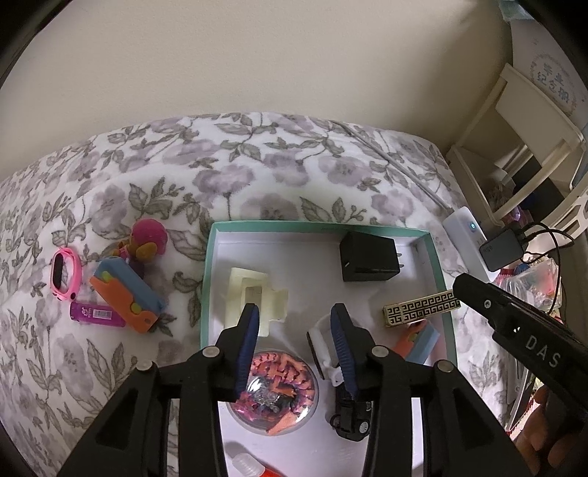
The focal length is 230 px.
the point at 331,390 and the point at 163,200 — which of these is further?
the point at 163,200

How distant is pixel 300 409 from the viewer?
13.4 cm

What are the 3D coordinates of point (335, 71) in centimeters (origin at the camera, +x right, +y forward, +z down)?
(6.9, 27.8, -29.6)

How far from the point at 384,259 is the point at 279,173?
0.516 feet

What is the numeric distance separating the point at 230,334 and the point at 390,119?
0.459 meters

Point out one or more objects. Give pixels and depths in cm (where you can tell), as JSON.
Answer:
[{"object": "pink toy", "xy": [149, 240], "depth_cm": 17.3}, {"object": "cream plug", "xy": [250, 299]}, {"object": "teal-rimmed white tray", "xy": [207, 279], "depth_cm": 17.2}, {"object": "black charger", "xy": [368, 259], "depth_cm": 19.6}, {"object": "pink watch", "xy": [65, 272]}, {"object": "blue-orange case", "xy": [127, 294], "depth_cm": 14.8}]

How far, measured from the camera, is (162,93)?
258 mm

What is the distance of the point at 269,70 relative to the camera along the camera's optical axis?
26.9cm

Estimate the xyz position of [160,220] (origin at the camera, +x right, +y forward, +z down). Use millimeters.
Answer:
(-145, 214, -35)

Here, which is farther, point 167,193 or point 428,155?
point 428,155

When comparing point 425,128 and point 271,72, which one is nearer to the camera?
point 271,72

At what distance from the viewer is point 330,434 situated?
0.492 feet

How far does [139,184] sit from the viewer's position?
22.7cm

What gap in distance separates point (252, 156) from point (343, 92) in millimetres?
212

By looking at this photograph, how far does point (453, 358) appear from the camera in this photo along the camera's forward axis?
16.8 cm

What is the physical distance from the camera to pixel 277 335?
0.184 metres

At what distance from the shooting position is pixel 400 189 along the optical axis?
28.4cm

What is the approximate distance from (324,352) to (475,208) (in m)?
0.440
